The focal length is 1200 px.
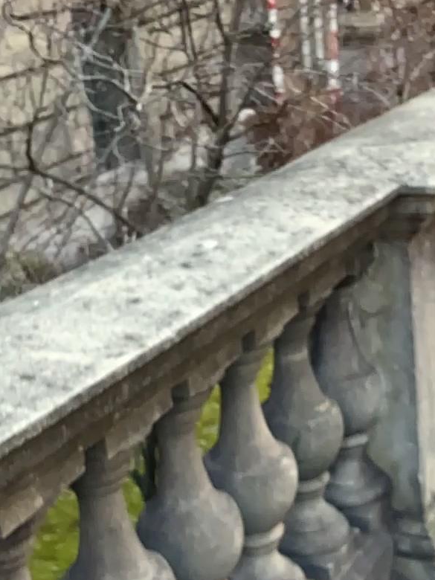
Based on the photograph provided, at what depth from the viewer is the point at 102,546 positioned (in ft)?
6.12

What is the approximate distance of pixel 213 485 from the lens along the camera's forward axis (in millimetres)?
2283

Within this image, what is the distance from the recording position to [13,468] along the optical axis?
4.66 feet

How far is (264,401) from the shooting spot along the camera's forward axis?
243 centimetres

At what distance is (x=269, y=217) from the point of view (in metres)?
2.27

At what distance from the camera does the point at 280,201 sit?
7.84 feet

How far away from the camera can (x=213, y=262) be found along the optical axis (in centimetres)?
200
